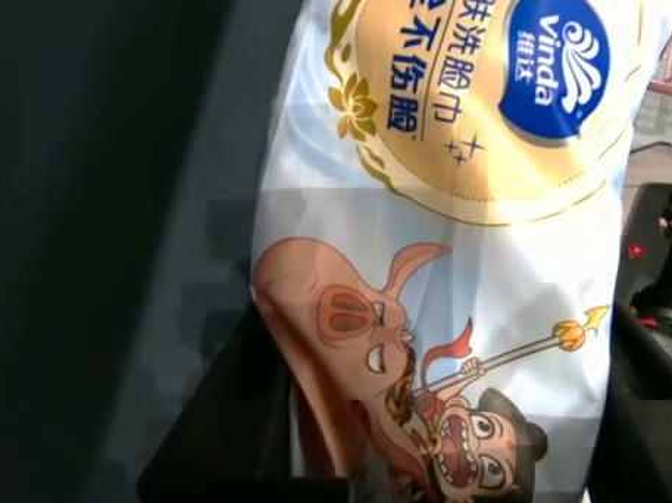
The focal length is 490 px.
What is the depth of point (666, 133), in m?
1.09
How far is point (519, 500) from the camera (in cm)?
8.5
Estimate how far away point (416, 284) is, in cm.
9.0
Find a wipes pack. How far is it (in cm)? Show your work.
Location: (458, 102)
Edges: (258, 210), (614, 278)
Apparent span = sqrt((614 - 258)^2 + (278 - 210)^2) = 362 px
Real span: about 6.9 cm
Distance from the camera = focal length * real span / apparent span = 490 * 6.9 / 362 = 9.3 cm
